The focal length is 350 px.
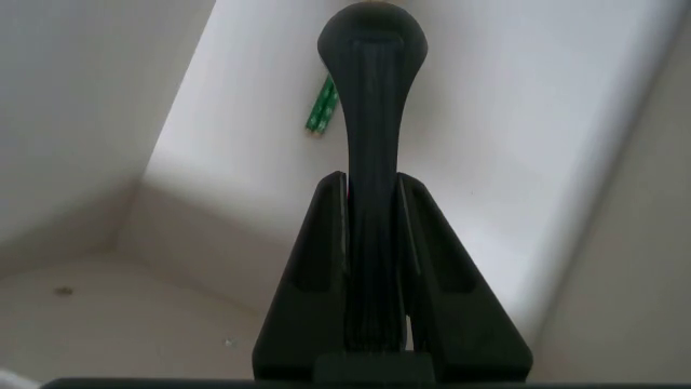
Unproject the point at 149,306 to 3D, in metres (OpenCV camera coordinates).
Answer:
(-0.124, 0.071, 0.223)

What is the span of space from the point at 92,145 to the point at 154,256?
0.352ft

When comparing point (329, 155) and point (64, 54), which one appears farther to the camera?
point (329, 155)

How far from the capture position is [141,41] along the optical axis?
0.734 feet

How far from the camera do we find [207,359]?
20.0cm

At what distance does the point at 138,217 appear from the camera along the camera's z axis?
0.925 feet

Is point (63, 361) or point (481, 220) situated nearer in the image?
point (63, 361)

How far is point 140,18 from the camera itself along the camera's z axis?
0.709ft

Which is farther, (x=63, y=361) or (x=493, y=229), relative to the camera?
(x=493, y=229)

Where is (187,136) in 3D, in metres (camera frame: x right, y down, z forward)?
(-0.123, -0.045, 0.276)

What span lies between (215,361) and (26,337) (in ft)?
0.29

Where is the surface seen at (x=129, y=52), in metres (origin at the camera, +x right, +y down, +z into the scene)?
(-0.134, -0.088, 0.217)

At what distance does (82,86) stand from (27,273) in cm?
11.2

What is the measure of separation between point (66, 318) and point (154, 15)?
0.18 m

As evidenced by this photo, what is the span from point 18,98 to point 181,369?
0.16 meters

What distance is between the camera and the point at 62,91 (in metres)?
0.19

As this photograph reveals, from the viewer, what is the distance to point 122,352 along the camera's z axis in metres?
0.18

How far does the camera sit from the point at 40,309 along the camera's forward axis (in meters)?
0.18

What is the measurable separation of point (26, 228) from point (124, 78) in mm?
104

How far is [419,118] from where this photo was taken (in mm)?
270

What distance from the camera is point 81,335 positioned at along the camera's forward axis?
0.574 feet
